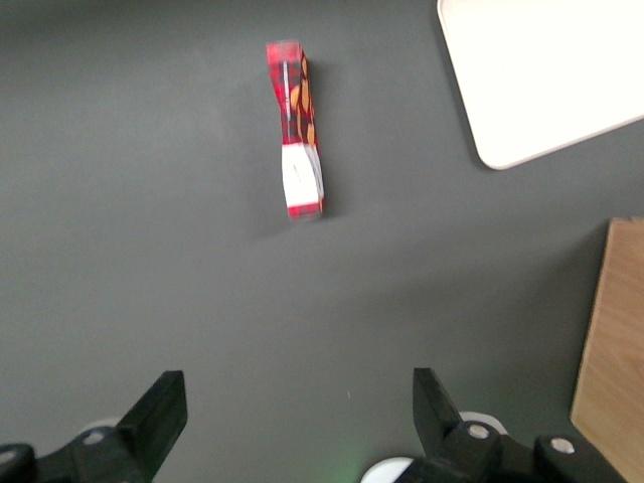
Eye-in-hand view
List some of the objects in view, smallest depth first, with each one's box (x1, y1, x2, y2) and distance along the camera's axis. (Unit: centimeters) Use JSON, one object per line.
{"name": "red plaid snack packet", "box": [267, 40, 324, 219], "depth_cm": 46.3}
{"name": "white tray", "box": [438, 0, 644, 169], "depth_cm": 54.9}

